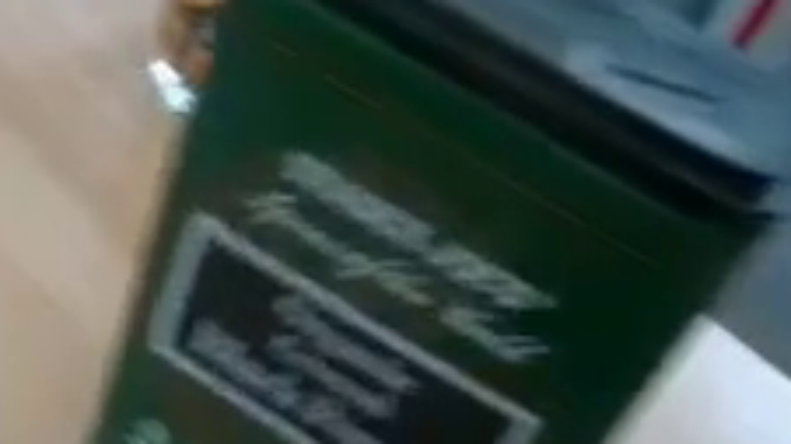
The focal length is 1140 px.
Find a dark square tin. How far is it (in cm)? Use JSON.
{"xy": [411, 295], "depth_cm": 12.0}
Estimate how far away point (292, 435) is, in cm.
13.5
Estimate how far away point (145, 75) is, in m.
0.245
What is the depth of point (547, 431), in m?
0.120
